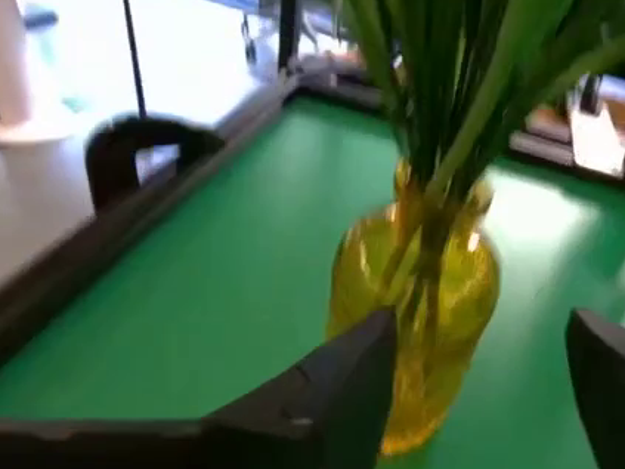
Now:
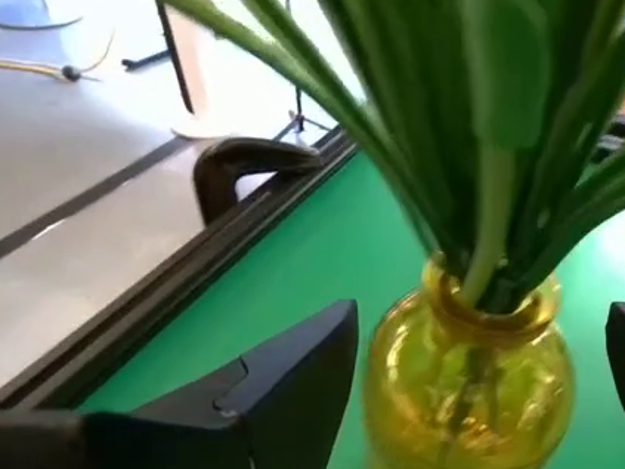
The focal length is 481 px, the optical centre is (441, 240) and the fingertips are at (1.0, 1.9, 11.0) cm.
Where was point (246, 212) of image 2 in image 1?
[150, 186]
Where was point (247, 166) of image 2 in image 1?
[144, 139]
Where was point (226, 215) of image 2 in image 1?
[123, 194]
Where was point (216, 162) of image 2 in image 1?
[110, 137]
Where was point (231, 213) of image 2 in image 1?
[128, 192]
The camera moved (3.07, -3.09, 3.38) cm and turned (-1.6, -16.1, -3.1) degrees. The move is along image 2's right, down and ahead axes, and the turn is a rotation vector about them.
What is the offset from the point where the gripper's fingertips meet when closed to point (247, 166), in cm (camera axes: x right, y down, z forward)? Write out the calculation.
In image 1: (144, 139)
Lens distortion: small
With the camera's turn undone = (144, 139) rotated by (1.6, 16.1, 3.1) degrees = (311, 127)
Disparity in x = 311 - 247 = 64 px
Pixels from centre = 311 - 441 = -130 px
Depth = (focal length * move right - pixels from centre * move ahead) / disparity = (481 * 3.07 - (-130) * 3.38) / 64 = (1476.67 - (-439.4)) / 64 = 1916.07 / 64 = 29.9 cm
Right of the camera = (x - centre x) * depth / focal length = (247 - 441) * 29.9 / 481 = -12.1 cm
Down from the camera = (y - centre y) * depth / focal length = (166 - 240) * 29.9 / 481 = -4.6 cm
From the fingertips = (right, down, depth) - fingertips = (-12.1, -4.6, 29.9) - (1.0, 1.9, 11.0) = (-13.1, -6.5, 18.9) cm
Between the fingers? no
